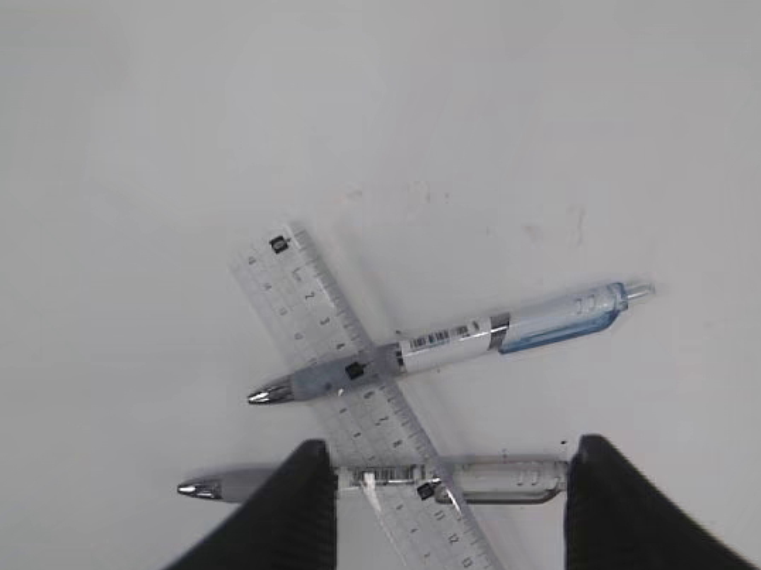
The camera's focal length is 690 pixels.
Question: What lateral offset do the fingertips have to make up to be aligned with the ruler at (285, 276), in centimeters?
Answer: 5.4cm to the left

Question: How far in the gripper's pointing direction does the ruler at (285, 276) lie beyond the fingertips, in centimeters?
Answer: Roughly 12.4cm

